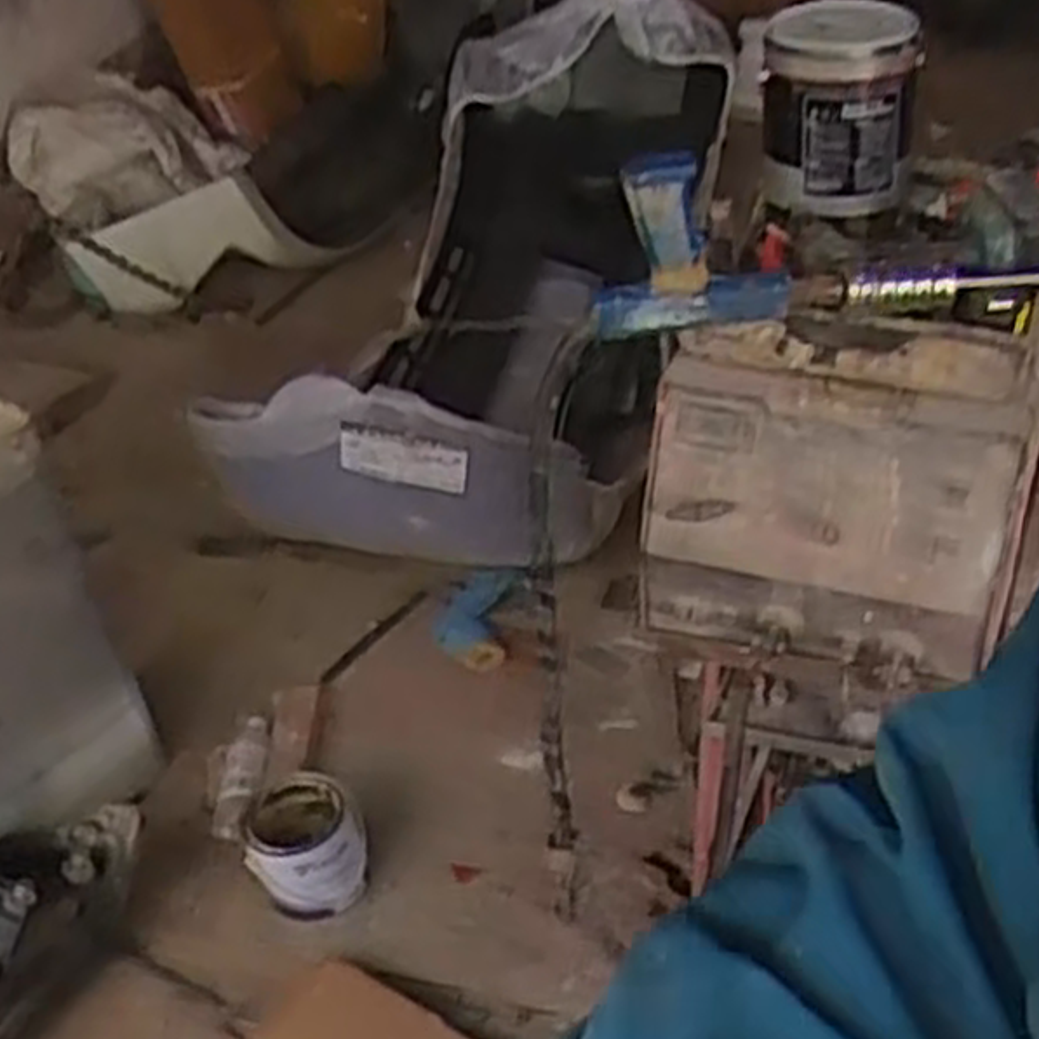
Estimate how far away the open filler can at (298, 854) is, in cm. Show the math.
Endpoints: (306, 771), (306, 919)
True span ≈ 20.7 cm
Apparent span = 919 − 771 = 148 px
Focal length ≈ 1380 px
Distance = focal length × true span / apparent span = 1380 × 20.7 / 148 = 193.0 cm
